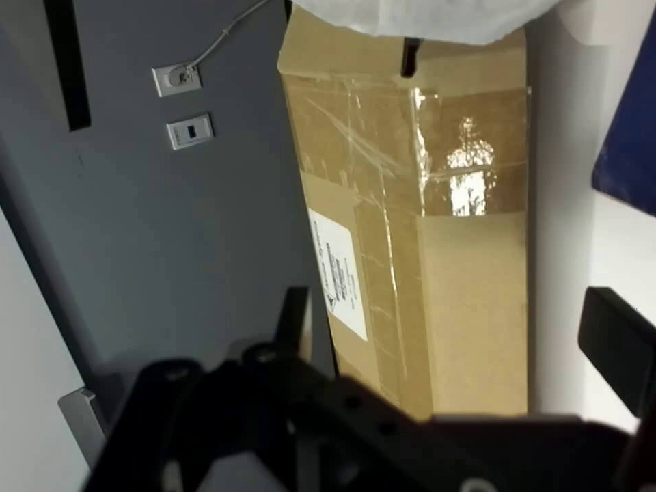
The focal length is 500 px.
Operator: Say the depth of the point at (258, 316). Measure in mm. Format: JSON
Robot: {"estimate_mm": 1683}
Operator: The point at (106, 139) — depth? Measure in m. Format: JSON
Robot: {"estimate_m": 1.232}
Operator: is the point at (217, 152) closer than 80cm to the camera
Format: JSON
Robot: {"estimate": false}
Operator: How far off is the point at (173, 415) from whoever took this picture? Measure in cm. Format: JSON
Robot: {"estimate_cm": 9.5}
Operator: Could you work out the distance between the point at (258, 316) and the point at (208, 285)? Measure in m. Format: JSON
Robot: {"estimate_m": 0.238}
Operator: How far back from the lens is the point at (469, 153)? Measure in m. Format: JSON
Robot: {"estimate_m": 0.180}
